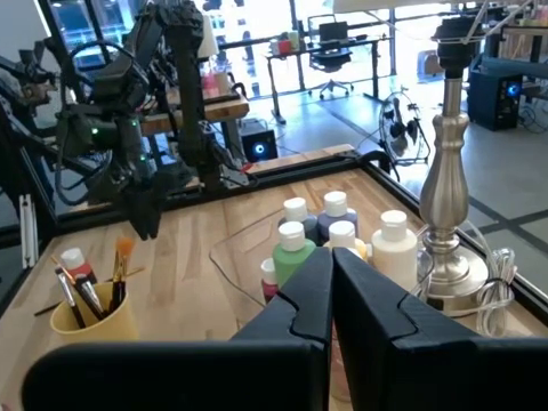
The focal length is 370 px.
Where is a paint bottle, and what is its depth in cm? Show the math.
Pixel: (336, 212)
Opposite edges: (317, 218), (355, 211)
Size in the image = √((355 − 317)² + (218 − 211)²) = 39 px
Actual size ≈ 4.8 cm
Depth = focal length × actual size / size in the image = 370 × 4.8 / 39 = 45.5 cm
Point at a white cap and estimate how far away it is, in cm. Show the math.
Pixel: (290, 228)
Opposite edges: (291, 222), (291, 250)
Size in the image = 250 − 222 = 28 px
Actual size ≈ 3.1 cm
Depth = focal length × actual size / size in the image = 370 × 3.1 / 28 = 41.0 cm
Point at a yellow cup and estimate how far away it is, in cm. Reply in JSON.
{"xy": [115, 329], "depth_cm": 40.9}
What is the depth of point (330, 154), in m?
1.00
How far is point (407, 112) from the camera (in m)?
2.77
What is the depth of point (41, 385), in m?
0.03
